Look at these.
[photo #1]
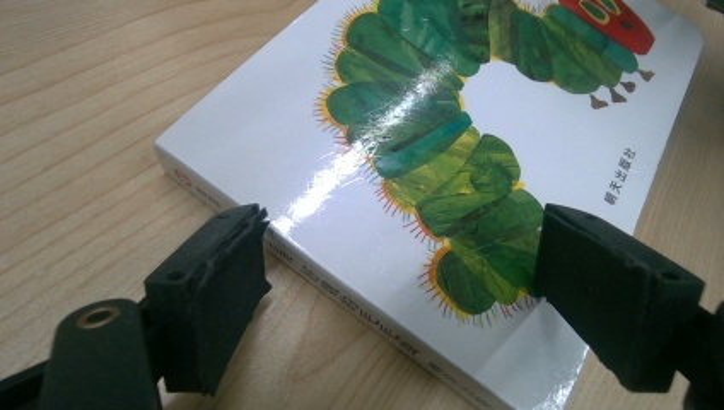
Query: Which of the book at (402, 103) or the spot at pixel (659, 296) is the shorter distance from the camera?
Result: I'd say the spot at pixel (659, 296).
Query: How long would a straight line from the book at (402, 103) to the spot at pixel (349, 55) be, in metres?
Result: ~0.024 m
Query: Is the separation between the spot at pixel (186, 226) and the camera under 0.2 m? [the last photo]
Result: yes
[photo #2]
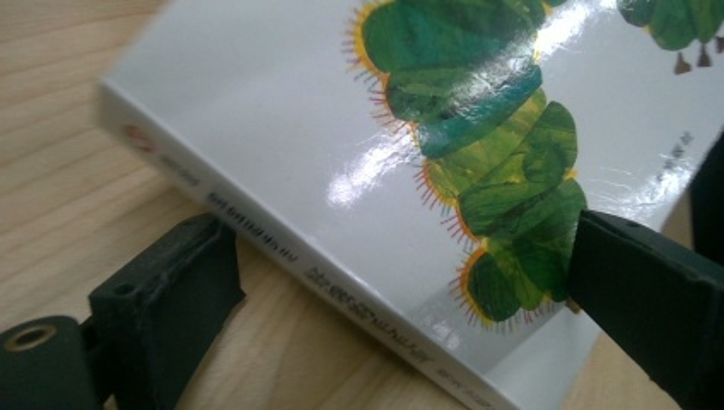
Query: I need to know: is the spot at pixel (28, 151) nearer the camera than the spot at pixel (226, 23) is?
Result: no
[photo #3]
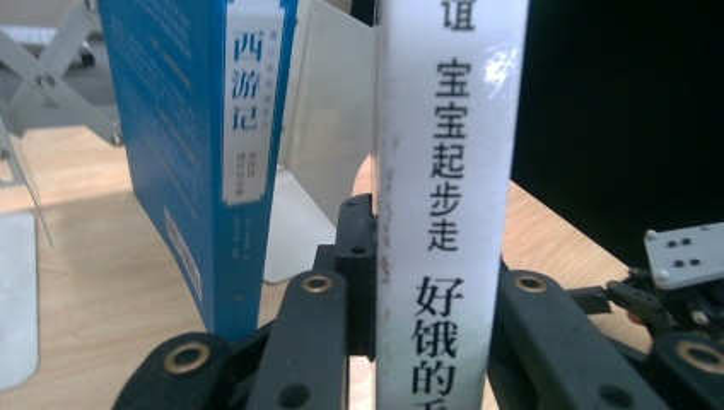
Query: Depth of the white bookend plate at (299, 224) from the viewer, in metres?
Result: Around 0.334 m.
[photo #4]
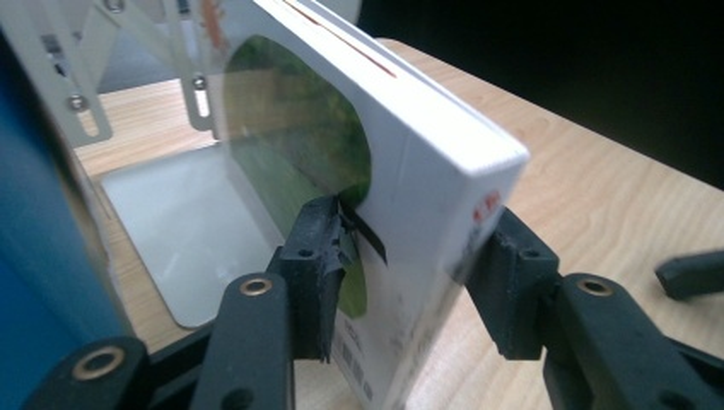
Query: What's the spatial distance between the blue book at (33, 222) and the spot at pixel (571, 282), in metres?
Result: The distance is about 0.120 m.
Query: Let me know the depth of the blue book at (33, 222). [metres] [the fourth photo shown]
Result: Maybe 0.088 m.
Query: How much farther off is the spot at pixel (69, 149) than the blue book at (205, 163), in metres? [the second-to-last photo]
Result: About 0.183 m.
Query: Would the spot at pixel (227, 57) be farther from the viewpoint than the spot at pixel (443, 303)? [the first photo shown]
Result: yes
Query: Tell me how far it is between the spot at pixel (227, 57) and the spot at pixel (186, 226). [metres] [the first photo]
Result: About 0.074 m apart.
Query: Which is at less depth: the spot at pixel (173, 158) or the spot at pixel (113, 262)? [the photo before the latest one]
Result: That's the spot at pixel (173, 158).
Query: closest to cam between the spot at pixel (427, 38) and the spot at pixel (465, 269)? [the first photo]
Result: The nearer one is the spot at pixel (465, 269).
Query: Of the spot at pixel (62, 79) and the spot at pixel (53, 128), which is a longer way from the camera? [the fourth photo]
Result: The spot at pixel (62, 79) is the farther one.
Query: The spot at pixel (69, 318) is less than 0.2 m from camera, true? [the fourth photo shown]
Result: yes
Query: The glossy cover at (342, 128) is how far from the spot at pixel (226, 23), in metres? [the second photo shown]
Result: Somewhere around 0.030 m.
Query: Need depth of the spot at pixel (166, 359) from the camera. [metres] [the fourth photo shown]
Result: I'd estimate 0.060 m.
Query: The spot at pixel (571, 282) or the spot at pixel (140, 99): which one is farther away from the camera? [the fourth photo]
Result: Probably the spot at pixel (140, 99).
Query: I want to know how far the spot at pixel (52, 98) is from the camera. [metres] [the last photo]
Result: The depth is 0.198 m.
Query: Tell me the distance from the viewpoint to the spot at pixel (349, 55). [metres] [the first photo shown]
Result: The spot at pixel (349, 55) sits about 0.118 m away.
